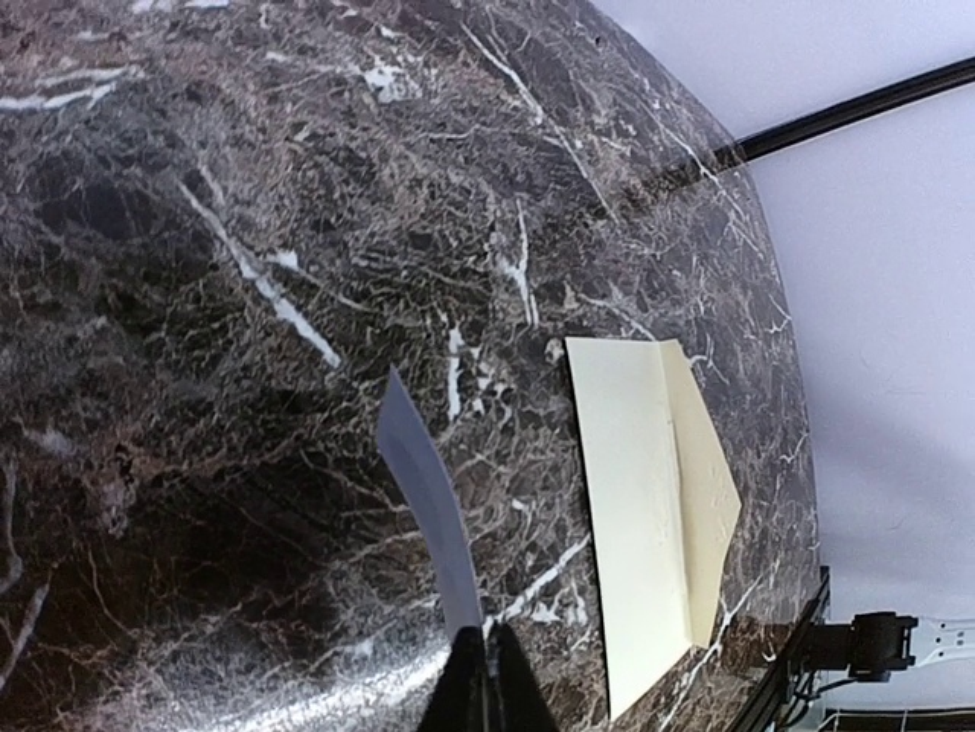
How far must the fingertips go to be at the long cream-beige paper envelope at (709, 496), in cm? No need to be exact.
Looks like 32cm.
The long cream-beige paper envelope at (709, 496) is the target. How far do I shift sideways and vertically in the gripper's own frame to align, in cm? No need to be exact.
Shift 17cm to the right and 15cm down.
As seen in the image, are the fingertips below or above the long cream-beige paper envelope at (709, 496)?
The fingertips appear below the long cream-beige paper envelope at (709, 496) in the image.
